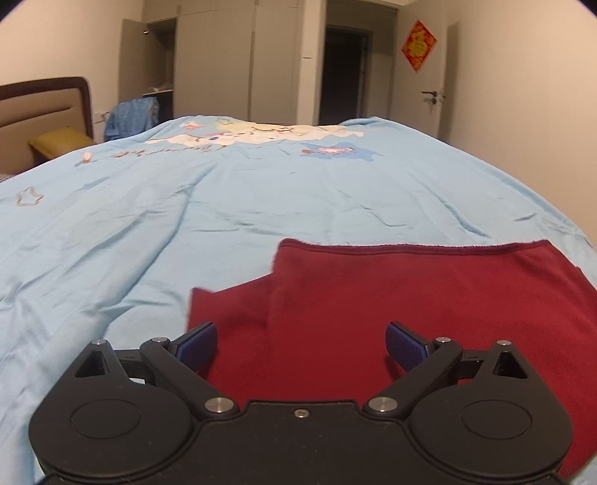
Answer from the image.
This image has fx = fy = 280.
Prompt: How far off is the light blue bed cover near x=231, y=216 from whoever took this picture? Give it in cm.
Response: approximately 36.4 centimetres

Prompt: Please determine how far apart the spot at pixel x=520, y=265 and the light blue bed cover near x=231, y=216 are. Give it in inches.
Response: approximately 15.3 inches

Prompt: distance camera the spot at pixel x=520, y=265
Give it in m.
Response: approximately 0.278 metres

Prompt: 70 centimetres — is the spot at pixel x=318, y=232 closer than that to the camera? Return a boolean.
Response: true

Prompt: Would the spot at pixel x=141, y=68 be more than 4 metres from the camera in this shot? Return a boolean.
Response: false

